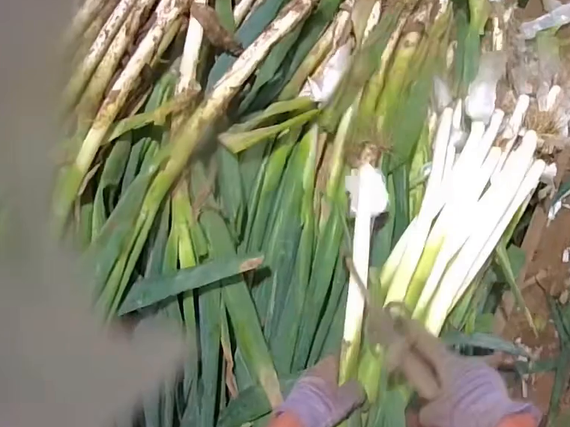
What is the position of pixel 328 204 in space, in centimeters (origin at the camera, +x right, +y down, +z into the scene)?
(6.0, -1.2, 64.2)

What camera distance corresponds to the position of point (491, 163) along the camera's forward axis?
63.5 centimetres

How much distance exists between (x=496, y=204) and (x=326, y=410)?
0.38 metres

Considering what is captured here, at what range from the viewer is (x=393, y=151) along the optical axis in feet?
2.11

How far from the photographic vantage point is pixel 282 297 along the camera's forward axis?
0.61m

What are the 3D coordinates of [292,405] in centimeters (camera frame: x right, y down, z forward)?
(0.0, 19.7, 44.9)

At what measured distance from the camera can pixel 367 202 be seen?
1.926 feet

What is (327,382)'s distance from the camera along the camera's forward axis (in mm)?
469

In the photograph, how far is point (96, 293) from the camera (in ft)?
1.70

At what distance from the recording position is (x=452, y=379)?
41.1cm

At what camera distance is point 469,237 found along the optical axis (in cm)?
58.8

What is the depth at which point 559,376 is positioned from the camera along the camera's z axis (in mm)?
1044

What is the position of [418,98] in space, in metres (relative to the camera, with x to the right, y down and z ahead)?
(0.199, -0.180, 0.673)

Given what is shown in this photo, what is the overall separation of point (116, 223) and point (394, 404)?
39.6 cm
